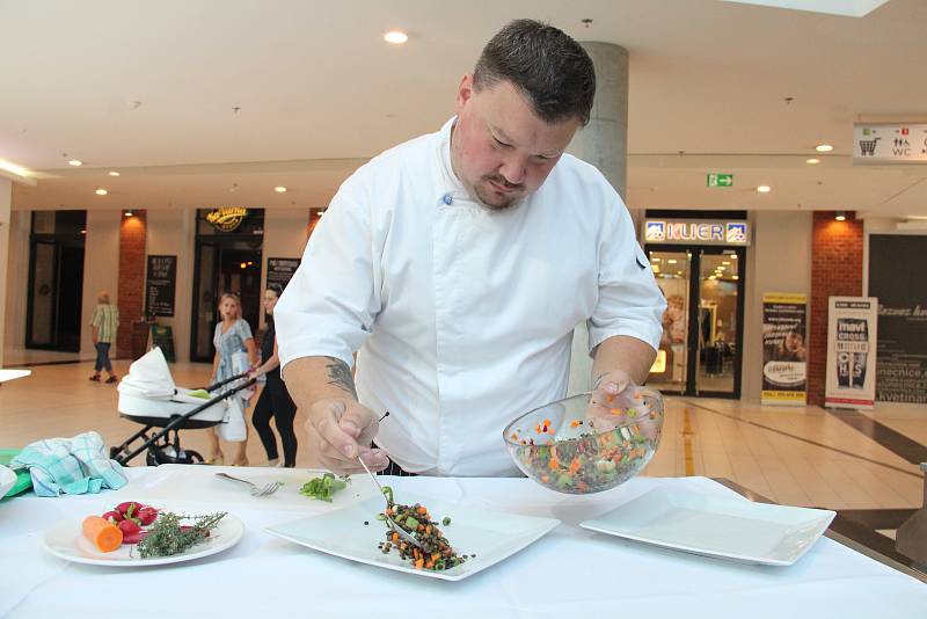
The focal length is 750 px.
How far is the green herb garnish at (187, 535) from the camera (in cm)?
100.1
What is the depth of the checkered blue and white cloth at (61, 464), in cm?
134.9
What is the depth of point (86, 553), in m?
1.02
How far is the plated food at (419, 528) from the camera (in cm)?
101.0
